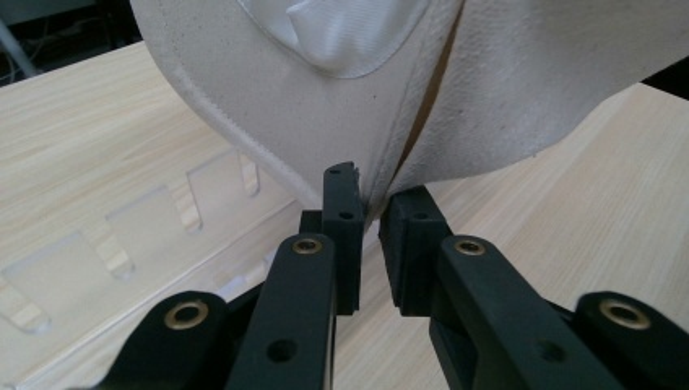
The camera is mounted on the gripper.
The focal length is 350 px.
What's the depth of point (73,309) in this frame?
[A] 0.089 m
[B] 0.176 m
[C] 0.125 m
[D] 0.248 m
B
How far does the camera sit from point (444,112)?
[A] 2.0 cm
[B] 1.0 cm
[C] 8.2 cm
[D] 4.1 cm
C
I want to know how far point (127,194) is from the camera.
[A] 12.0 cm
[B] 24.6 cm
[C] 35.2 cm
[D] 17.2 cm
B
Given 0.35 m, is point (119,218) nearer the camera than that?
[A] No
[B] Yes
B
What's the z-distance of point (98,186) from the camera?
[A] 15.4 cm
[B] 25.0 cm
B
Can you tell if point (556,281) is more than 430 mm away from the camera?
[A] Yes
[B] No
B
